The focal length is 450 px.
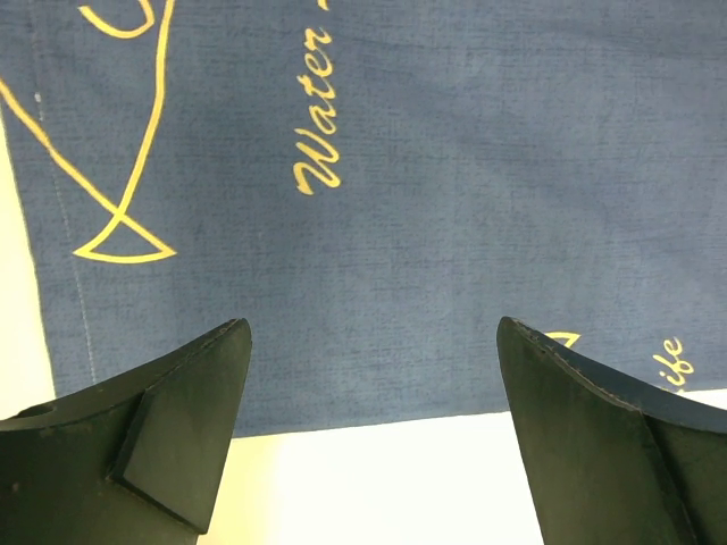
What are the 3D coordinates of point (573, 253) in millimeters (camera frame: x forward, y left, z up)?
(279, -128, 12)

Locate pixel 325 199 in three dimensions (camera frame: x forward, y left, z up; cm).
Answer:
(24.9, 2.5, 4.1)

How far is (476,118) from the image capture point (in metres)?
0.251

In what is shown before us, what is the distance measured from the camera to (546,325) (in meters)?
0.289

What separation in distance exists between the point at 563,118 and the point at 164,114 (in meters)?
0.222

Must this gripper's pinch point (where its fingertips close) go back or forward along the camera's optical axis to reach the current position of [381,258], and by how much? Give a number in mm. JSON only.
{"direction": "forward", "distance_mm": 112}

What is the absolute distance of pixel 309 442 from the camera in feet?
0.911

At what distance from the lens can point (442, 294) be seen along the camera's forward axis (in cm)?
27.2

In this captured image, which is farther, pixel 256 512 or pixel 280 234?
pixel 256 512

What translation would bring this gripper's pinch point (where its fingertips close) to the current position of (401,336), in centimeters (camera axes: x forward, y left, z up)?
(12.4, -1.9, -2.0)

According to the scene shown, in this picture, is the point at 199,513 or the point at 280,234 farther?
the point at 280,234

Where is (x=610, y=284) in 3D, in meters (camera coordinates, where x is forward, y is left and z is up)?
(0.290, -0.159, -0.007)

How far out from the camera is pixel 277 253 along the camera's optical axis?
0.816ft

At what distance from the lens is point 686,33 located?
263mm

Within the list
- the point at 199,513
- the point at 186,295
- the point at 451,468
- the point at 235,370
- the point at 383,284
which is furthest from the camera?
the point at 451,468

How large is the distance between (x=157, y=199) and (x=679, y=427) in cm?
23.6

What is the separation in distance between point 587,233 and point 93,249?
285 millimetres

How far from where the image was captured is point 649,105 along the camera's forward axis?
0.268 metres

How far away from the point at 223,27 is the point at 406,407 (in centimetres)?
23.5

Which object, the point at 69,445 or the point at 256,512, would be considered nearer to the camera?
the point at 69,445

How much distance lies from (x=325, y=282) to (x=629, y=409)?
197mm

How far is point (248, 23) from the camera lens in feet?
0.727

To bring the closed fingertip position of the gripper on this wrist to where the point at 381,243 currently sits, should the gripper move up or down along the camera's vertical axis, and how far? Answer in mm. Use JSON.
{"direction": "up", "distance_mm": 36}

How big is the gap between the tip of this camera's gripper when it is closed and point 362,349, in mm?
123

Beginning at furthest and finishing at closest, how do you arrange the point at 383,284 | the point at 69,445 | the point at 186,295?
the point at 383,284 > the point at 186,295 > the point at 69,445

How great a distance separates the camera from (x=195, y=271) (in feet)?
0.797
